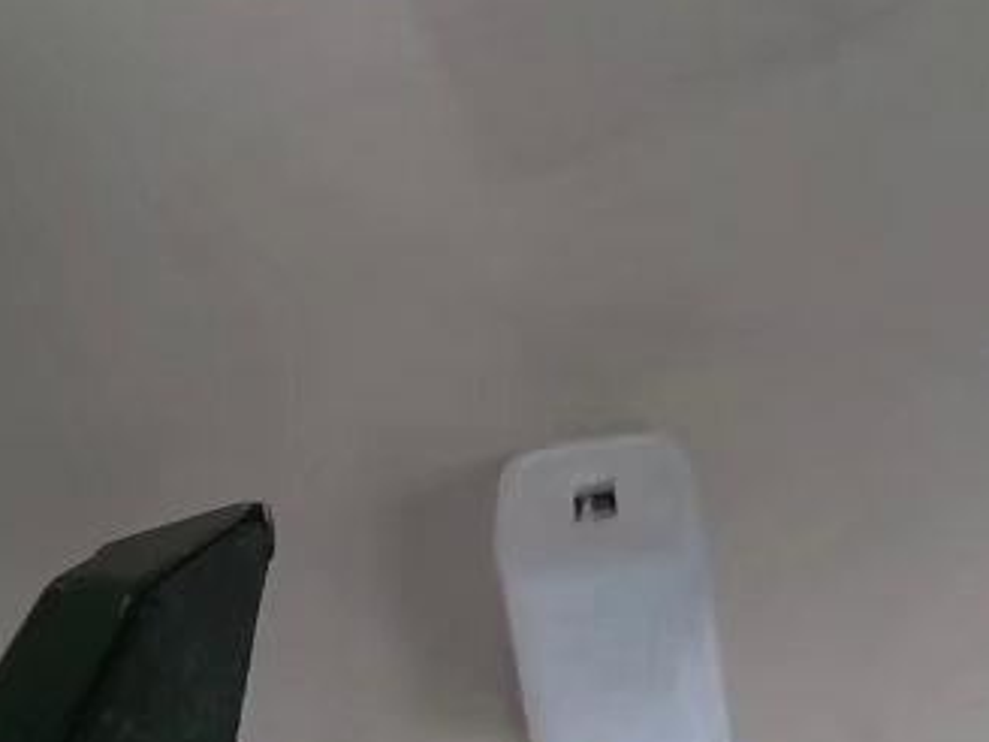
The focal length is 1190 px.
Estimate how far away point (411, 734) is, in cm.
15.6
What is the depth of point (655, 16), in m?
0.13
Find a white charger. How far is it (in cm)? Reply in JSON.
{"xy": [625, 707], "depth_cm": 13.4}
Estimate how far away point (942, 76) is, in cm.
13.6
